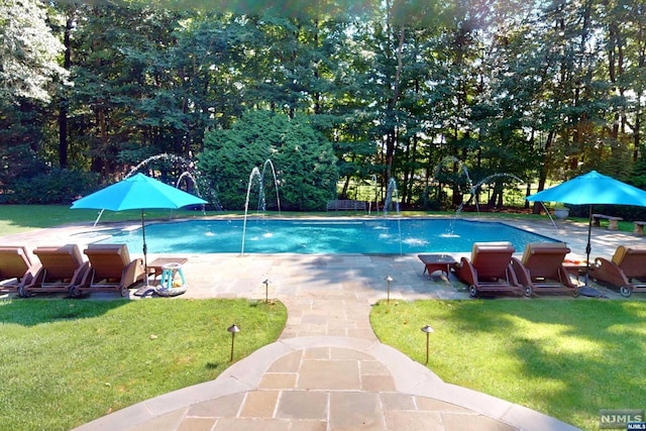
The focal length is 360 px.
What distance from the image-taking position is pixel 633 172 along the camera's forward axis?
1430 centimetres

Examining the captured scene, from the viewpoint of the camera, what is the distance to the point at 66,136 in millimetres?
21734

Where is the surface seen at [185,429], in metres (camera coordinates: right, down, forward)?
(-1.02, 1.59, 2.66)

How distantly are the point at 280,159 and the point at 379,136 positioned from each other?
591cm

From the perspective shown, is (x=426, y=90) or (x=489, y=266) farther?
(x=426, y=90)

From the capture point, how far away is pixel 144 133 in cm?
2081

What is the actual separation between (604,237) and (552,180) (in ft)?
28.0

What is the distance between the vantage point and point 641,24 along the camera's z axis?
46.5 ft

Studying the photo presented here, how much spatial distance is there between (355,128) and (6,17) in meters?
15.0

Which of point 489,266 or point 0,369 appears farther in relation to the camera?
point 489,266

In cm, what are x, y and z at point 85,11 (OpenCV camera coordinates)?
(-1282, -1099, 1931)

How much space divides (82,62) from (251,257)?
65.2 ft

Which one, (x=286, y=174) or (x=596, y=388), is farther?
(x=286, y=174)

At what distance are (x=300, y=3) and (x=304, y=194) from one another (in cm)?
1030

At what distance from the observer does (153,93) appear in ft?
59.2

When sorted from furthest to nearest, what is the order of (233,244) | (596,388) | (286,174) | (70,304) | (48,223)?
(286,174) → (48,223) → (233,244) → (70,304) → (596,388)

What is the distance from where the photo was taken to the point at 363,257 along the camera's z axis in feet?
26.3

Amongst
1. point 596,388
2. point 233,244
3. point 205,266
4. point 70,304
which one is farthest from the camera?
point 233,244

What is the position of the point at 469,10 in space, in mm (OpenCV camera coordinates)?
(7239, -10100, 17656)

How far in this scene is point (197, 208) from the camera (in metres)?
17.1

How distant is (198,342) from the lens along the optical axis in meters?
4.05

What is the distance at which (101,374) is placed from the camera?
3.39 meters

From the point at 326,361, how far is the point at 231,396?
39.1 inches
